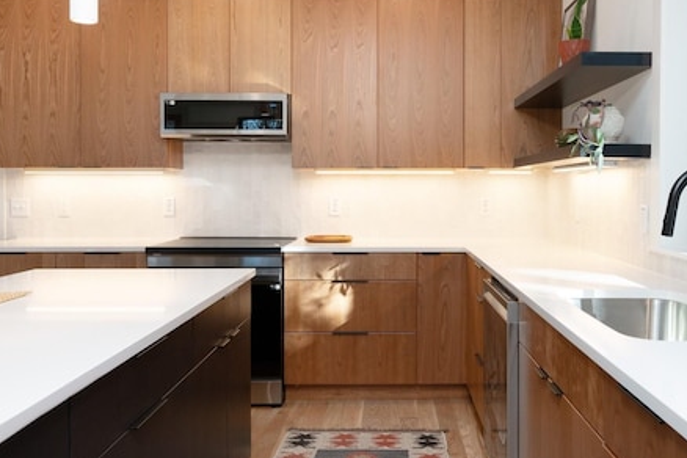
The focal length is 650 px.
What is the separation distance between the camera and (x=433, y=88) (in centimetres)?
386

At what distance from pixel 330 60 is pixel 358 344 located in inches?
66.6

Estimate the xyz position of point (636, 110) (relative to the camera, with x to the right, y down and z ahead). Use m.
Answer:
(1.26, -0.51, 2.67)

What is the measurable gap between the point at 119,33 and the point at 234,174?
1.07 m

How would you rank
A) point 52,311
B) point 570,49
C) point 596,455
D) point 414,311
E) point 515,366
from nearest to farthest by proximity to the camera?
1. point 596,455
2. point 52,311
3. point 515,366
4. point 570,49
5. point 414,311

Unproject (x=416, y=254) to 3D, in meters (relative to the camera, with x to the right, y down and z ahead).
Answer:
(0.42, 0.15, 3.64)

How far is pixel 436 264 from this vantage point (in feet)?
11.9

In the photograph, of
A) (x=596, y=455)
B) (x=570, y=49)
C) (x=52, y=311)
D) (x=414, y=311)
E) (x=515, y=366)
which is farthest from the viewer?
(x=414, y=311)

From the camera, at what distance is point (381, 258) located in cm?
365

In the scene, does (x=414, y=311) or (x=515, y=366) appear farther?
(x=414, y=311)

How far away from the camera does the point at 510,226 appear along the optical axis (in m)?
4.17

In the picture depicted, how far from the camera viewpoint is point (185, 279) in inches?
90.2

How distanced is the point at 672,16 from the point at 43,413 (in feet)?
7.95

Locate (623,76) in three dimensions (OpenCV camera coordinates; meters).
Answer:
(1.22, -0.67, 2.71)

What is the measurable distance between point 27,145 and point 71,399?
3.29m

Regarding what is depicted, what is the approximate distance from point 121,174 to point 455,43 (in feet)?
7.50

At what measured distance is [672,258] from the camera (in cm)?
225

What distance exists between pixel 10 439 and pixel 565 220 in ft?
10.6

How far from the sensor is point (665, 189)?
2.38 meters

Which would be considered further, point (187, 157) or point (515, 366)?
point (187, 157)

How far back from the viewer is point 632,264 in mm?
2644

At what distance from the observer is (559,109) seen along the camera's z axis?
3840mm

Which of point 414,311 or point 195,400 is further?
point 414,311
